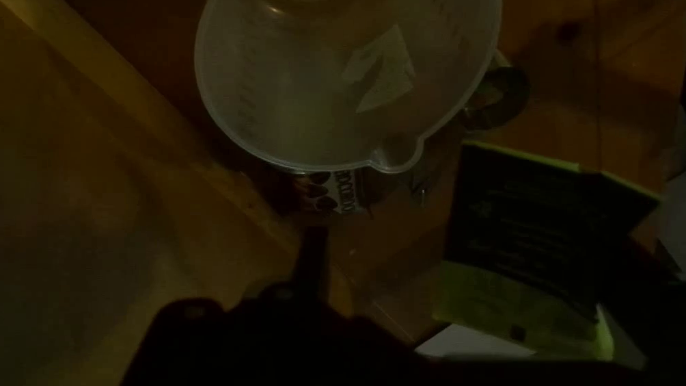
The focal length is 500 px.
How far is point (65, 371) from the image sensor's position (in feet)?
0.687

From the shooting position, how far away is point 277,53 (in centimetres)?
30.4

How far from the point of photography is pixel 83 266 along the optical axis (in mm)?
235

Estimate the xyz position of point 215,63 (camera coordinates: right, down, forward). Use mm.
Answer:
(-56, -57, 222)

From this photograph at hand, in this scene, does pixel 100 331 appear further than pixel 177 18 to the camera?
No

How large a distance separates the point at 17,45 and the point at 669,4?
43.5 centimetres

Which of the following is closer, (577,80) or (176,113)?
(176,113)

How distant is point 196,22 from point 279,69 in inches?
2.60

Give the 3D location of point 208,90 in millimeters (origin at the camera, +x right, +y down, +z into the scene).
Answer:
(-57, -43, 214)

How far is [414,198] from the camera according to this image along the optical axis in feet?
1.625

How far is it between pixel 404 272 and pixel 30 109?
457 mm

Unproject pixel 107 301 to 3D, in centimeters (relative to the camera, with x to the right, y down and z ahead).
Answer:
(-11.0, 5.1, 24.2)

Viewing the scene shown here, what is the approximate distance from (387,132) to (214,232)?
0.151 m

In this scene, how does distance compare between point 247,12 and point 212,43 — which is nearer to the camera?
point 212,43

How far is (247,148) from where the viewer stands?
0.241m

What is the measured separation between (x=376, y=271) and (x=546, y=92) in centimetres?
28.4

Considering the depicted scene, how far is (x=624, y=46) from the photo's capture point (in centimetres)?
39.9

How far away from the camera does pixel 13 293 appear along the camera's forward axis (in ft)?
0.655

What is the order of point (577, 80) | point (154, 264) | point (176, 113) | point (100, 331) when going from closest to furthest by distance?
1. point (100, 331)
2. point (154, 264)
3. point (176, 113)
4. point (577, 80)

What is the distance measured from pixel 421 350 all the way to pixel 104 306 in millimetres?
643

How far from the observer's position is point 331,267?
0.565m

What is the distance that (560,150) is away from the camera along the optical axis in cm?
49.0

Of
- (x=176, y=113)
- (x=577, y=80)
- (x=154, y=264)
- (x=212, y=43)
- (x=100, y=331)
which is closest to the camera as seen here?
(x=212, y=43)
